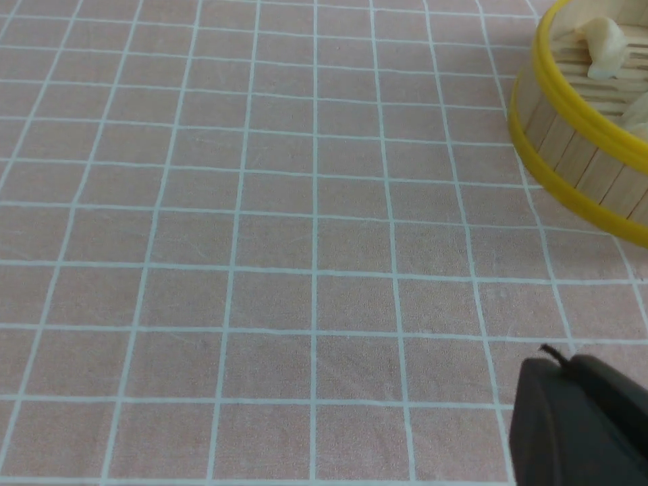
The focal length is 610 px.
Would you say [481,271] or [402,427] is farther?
[481,271]

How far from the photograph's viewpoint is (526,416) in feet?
0.348

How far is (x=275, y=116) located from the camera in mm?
436

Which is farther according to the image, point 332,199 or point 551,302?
point 332,199

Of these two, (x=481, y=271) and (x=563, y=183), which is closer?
(x=481, y=271)

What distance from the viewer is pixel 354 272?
35.9cm

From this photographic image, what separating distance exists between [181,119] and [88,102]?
0.068 m

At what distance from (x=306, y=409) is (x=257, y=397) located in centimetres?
2.5

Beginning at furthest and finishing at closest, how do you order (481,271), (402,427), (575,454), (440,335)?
(481,271), (440,335), (402,427), (575,454)

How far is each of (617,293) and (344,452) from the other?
0.191 metres

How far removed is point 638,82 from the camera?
1.460 ft

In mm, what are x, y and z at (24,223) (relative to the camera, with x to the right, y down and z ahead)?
(-178, -12, 365)

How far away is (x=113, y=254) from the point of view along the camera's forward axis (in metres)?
0.355

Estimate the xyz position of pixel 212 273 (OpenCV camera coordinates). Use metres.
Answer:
(-0.065, 0.018, 0.351)

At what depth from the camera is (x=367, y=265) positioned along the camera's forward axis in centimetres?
36.3

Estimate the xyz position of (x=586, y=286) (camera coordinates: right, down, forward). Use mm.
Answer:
(155, 26, 363)

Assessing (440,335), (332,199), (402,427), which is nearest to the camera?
(402,427)

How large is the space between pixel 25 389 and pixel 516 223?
0.297 metres

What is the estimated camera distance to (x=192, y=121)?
1.404 ft

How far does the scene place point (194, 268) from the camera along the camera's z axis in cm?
35.3

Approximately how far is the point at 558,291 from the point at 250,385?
18.7cm

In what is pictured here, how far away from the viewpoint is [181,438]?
0.294 metres

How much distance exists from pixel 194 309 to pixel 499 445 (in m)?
0.174
